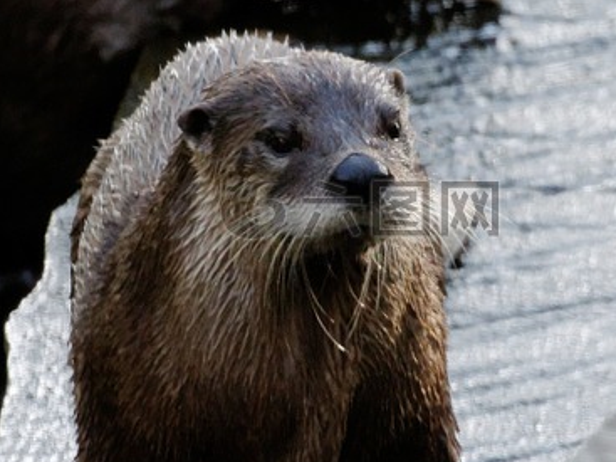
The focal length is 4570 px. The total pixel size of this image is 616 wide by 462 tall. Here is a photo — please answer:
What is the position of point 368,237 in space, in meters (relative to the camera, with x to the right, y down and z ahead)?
(0.07, 0.01, 5.21)

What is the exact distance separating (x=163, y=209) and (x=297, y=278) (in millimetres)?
245

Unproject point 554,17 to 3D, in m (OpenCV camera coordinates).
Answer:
(0.50, -0.43, 9.18)

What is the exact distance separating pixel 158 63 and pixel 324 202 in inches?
162

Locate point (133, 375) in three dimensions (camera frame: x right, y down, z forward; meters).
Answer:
(-0.21, 0.18, 5.56)

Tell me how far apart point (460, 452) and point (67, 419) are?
78 cm

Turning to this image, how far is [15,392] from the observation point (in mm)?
7187

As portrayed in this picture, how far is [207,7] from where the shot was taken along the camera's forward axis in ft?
31.4

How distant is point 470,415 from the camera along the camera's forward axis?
683 cm

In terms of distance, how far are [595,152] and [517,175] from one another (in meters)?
0.17

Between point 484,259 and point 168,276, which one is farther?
point 484,259

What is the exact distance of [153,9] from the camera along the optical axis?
9.44 meters

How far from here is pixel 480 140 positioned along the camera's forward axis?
825cm

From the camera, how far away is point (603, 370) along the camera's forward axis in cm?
691

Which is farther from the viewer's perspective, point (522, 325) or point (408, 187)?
point (522, 325)

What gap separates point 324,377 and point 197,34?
161 inches

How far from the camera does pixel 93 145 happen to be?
31.9 feet

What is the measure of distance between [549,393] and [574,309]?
0.42 m

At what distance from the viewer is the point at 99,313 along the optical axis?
571cm

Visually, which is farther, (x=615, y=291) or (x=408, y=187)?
(x=615, y=291)

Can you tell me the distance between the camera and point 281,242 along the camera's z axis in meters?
5.32
